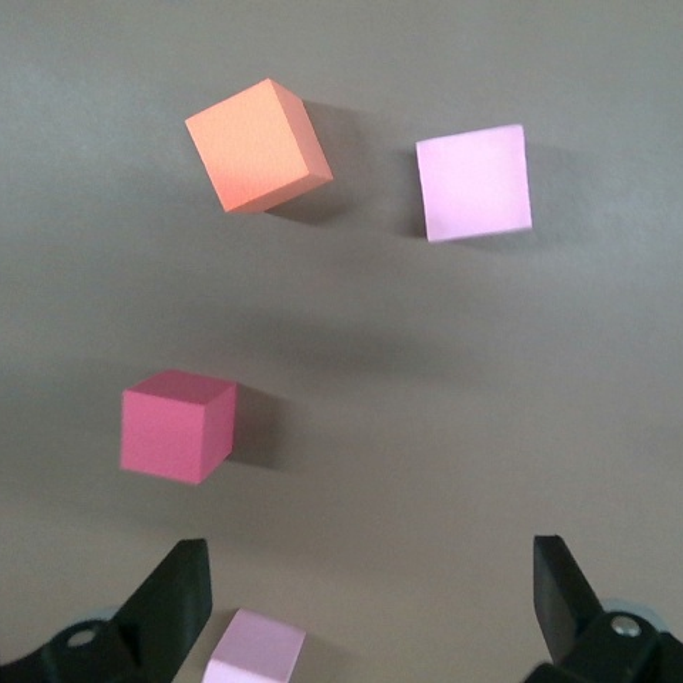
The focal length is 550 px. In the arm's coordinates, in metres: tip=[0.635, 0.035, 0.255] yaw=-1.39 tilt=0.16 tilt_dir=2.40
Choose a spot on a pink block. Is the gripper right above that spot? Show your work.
Pink block: at (256, 655)
Spot straight below the gripper: (433, 351)
Offset right in the image ≈ -0.143 m
Offset up in the image ≈ -0.248 m
Image right, in the arm's axes = (cos(yaw), sin(yaw)) = (cos(-1.39), sin(-1.39)) = (0.180, -0.984)
Image up, in the arm's axes = (-sin(yaw), cos(yaw)) = (0.984, 0.180)
Move = offset right × image right + offset up × image up = -0.143 × (0.180, -0.984) + (-0.248) × (0.984, 0.180) = (-0.270, 0.096) m
Target = tip + move = (0.635, 0.035) + (-0.270, 0.096) = (0.365, 0.131) m
Length of the move = √((-0.270)² + 0.096²) = 0.287 m
Lined up (within 0.02 m)? 0.287 ≥ 0.02, so no
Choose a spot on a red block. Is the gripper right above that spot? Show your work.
Red block: at (179, 427)
Spot straight below the gripper: (433, 351)
Offset right in the image ≈ -0.173 m
Offset up in the image ≈ -0.043 m
Image right, in the arm's axes = (cos(yaw), sin(yaw)) = (cos(-1.39), sin(-1.39)) = (0.180, -0.984)
Image up, in the arm's axes = (-sin(yaw), cos(yaw)) = (0.984, 0.180)
Move = offset right × image right + offset up × image up = -0.173 × (0.180, -0.984) + (-0.043) × (0.984, 0.180) = (-0.073, 0.162) m
Target = tip + move = (0.635, 0.035) + (-0.073, 0.162) = (0.562, 0.197) m
Length of the move = √((-0.073)² + 0.162²) = 0.178 m
Lined up (within 0.02 m)? 0.178 ≥ 0.02, so no
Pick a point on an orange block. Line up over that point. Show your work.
Orange block: at (256, 145)
Spot straight below the gripper: (433, 351)
Offset right in the image ≈ -0.101 m
Offset up in the image ≈ 0.142 m
Image right, in the arm's axes = (cos(yaw), sin(yaw)) = (cos(-1.39), sin(-1.39)) = (0.180, -0.984)
Image up, in the arm's axes = (-sin(yaw), cos(yaw)) = (0.984, 0.180)
Move = offset right × image right + offset up × image up = -0.101 × (0.180, -0.984) + 0.142 × (0.984, 0.180) = (0.122, 0.125) m
Target = tip + move = (0.635, 0.035) + (0.122, 0.125) = (0.757, 0.160) m
Length of the move = √(0.122² + 0.125²) = 0.175 m
Already lined up (within 0.02 m)? 0.175 ≥ 0.02, so no
